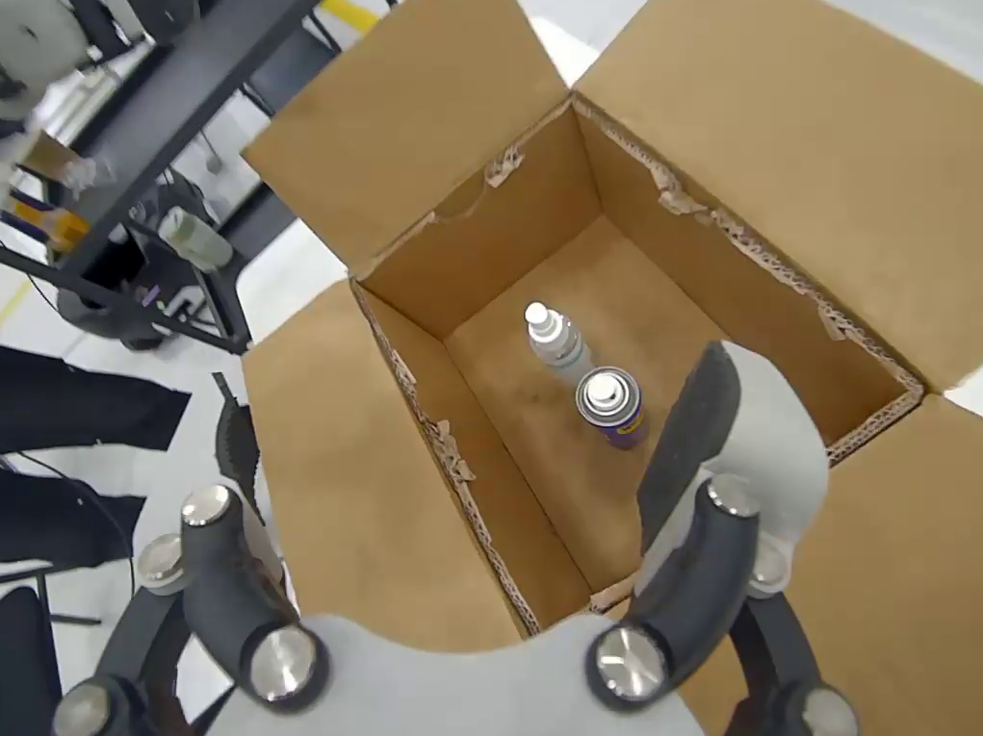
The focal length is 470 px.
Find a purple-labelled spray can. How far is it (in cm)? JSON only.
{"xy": [610, 398], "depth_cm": 31.5}
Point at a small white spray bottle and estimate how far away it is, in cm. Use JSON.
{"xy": [555, 338], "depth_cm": 34.7}
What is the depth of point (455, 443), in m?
0.338
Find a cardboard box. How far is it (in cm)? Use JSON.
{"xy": [760, 168], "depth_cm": 26.4}
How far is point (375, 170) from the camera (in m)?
0.364
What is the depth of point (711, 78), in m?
0.290
